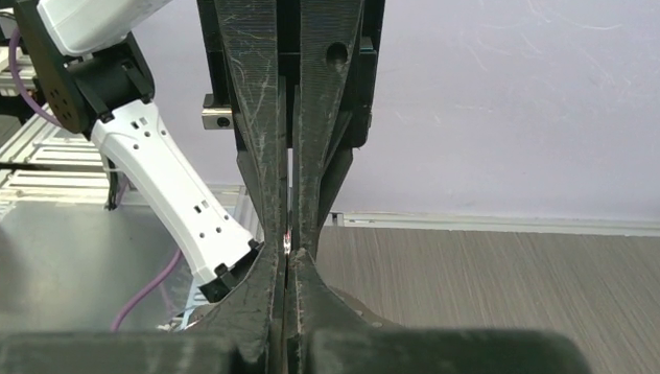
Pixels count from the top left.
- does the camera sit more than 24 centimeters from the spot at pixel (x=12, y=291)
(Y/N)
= Y
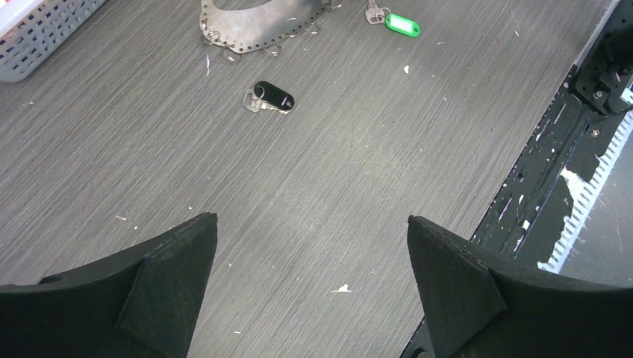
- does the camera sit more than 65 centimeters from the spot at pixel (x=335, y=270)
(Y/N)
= N
